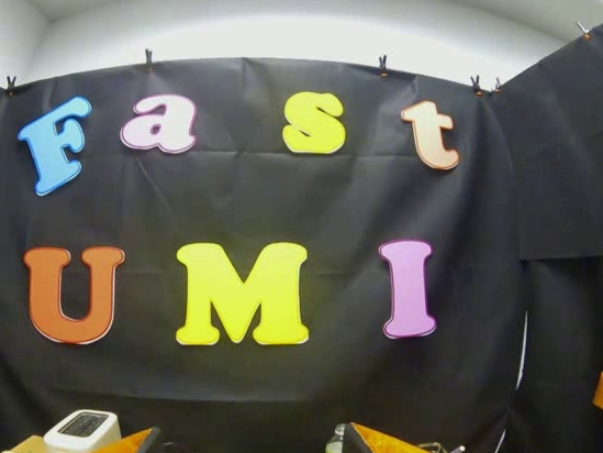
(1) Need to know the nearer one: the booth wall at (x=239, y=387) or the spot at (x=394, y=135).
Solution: The booth wall at (x=239, y=387)
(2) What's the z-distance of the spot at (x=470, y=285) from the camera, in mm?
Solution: 898 millimetres
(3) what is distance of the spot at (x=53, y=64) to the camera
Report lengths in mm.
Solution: 1149 millimetres
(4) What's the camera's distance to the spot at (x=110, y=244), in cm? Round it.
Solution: 82 centimetres
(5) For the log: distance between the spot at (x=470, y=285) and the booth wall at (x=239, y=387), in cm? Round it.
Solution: 70 centimetres
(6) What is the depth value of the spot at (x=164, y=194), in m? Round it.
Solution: 0.88 metres
